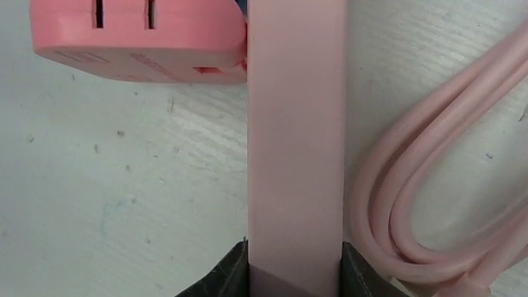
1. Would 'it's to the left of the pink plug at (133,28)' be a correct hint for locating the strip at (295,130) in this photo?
no
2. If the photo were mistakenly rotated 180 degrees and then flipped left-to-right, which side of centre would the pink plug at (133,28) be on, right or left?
left
